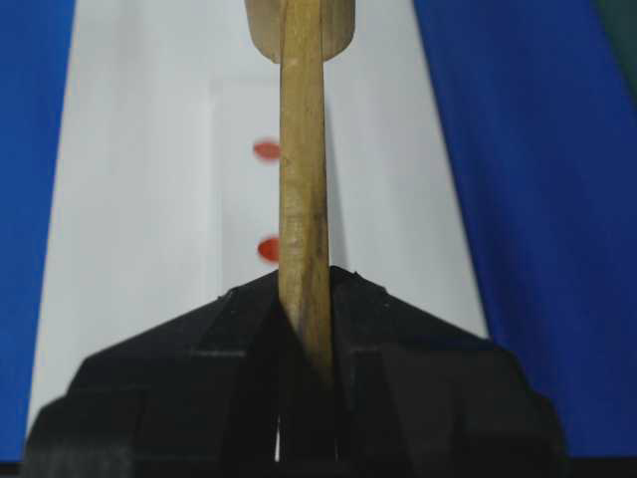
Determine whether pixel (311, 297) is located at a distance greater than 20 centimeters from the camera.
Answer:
nope
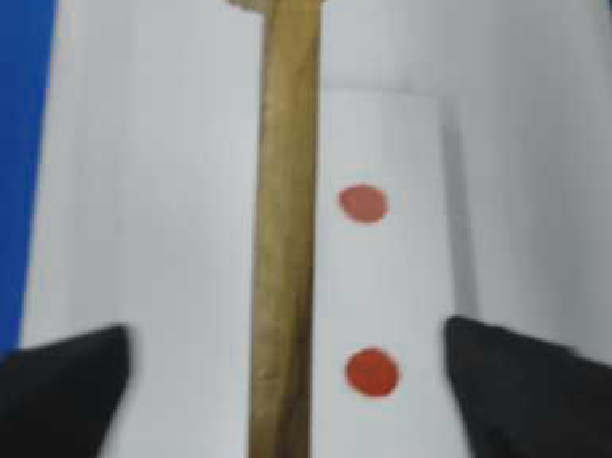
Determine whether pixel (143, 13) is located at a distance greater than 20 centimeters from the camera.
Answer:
yep
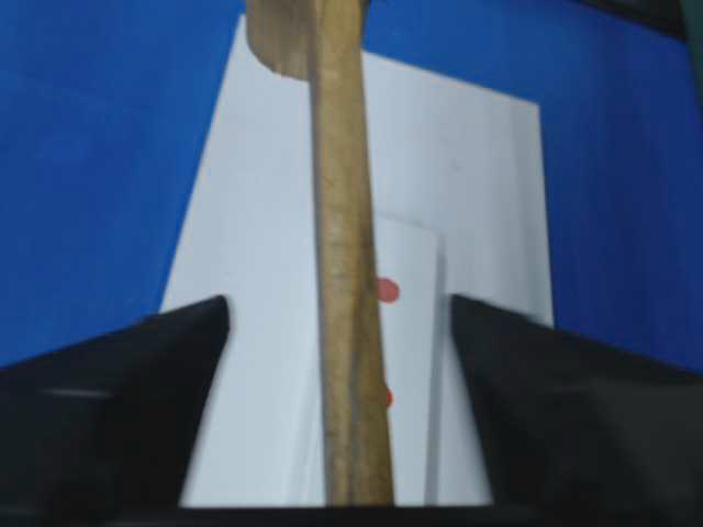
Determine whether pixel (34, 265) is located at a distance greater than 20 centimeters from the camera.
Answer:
yep
